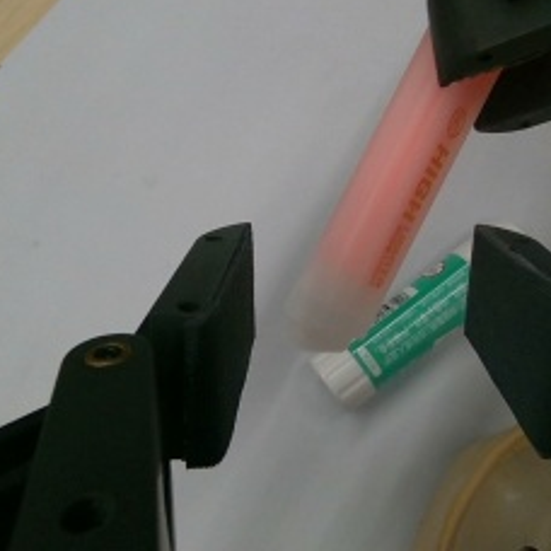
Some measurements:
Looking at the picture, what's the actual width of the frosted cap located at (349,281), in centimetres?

2.0

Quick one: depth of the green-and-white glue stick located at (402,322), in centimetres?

19.5

